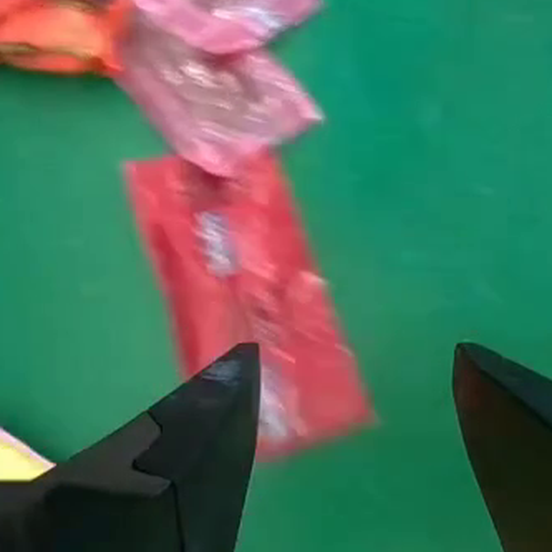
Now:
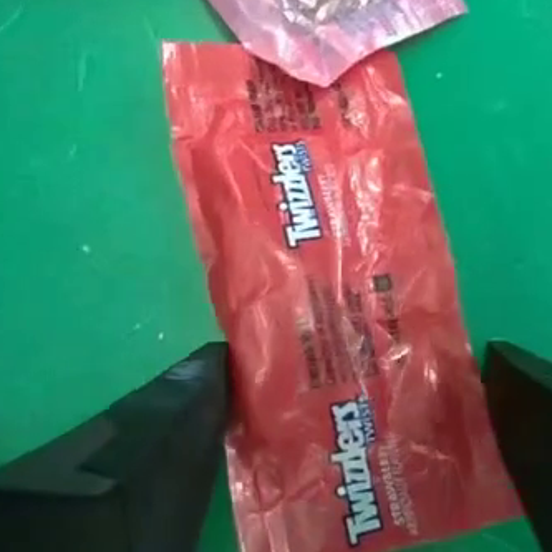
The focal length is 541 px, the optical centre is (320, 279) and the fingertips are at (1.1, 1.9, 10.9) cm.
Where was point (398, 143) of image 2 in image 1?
[280, 206]
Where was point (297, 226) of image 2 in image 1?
[218, 262]
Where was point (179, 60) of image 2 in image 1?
[137, 172]
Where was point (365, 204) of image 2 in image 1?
[260, 244]
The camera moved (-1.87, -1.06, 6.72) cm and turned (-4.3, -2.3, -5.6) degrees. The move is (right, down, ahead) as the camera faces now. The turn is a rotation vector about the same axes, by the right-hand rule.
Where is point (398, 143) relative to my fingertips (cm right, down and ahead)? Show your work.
In image 1: (280, 206)
Lens distortion: small
With the camera's turn undone = (280, 206) rotated by (4.3, 2.3, 5.6) degrees = (311, 162)
Parallax in x = 311 − 398 = -87 px
Pixels from centre = 311 − 320 = -9 px
Depth = (focal length × move right − pixels from centre × move ahead) / parallax = (541 × (-1.87) − (-9) × 6.72) / (-87) = (-1011.67 − (-60.48)) / (-87) = -951.19 / (-87) = 10.9 cm
Right of the camera = (x − centre x) × depth / focal length = (398 − 320) × 10.9 / 541 = 1.6 cm
Down from the camera = (y − centre y) × depth / focal length = (143 − 279) × 10.9 / 541 = -2.7 cm
From the fingertips = (right, down, depth) − fingertips = (1.6, -2.7, 10.9) − (1.1, 1.9, 10.9) = (0.5, -4.6, 0.0) cm
Between the fingers? no
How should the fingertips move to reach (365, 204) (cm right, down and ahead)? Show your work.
In image 1: (260, 244)
Lens distortion: small
With the camera's turn undone = (260, 244) rotated by (4.3, 2.3, 5.6) degrees = (287, 199)
Parallax in x = 287 − 365 = -78 px
Pixels from centre = 287 − 320 = -33 px
Depth = (focal length × move right − pixels from centre × move ahead) / parallax = (541 × (-1.87) − (-33) × 6.72) / (-78) = (-1011.67 − (-221.76)) / (-78) = -789.91 / (-78) = 10.1 cm
Right of the camera = (x − centre x) × depth / focal length = (365 − 320) × 10.1 / 541 = 0.8 cm
Down from the camera = (y − centre y) × depth / focal length = (204 − 279) × 10.1 / 541 = -1.4 cm
From the fingertips = (right, down, depth) − fingertips = (0.8, -1.4, 10.1) − (1.1, 1.9, 10.9) = (-0.3, -3.3, -0.8) cm
Between the fingers? no
